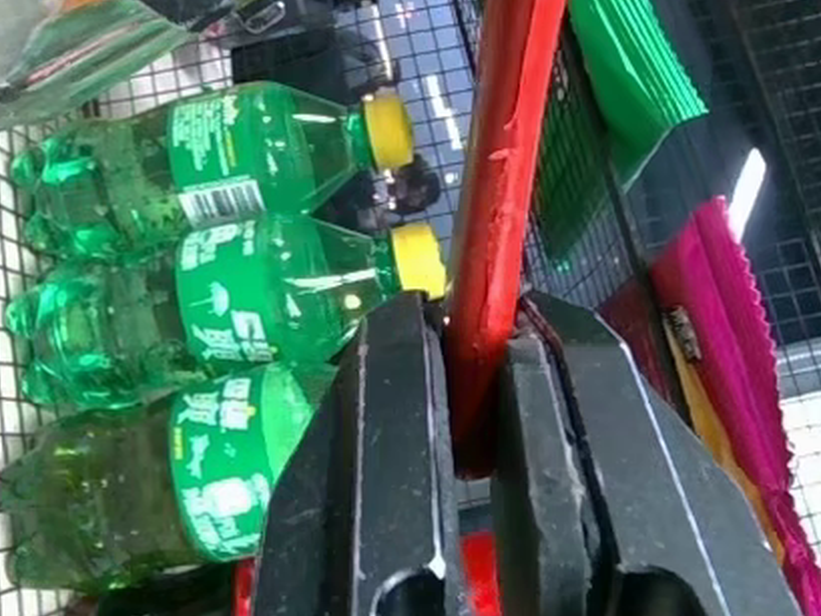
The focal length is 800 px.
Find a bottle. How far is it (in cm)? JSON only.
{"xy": [117, 187], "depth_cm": 33.8}
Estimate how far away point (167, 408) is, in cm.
26.8
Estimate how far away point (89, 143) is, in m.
0.34
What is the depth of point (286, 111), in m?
0.34
